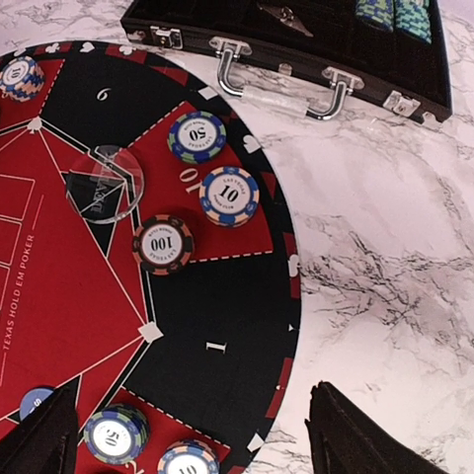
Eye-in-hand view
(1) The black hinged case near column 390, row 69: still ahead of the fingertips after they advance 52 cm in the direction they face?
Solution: No.
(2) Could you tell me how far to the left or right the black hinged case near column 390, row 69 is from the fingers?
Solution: 17.3 cm to the right.
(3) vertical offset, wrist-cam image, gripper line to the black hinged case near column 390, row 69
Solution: 11.2 cm up.
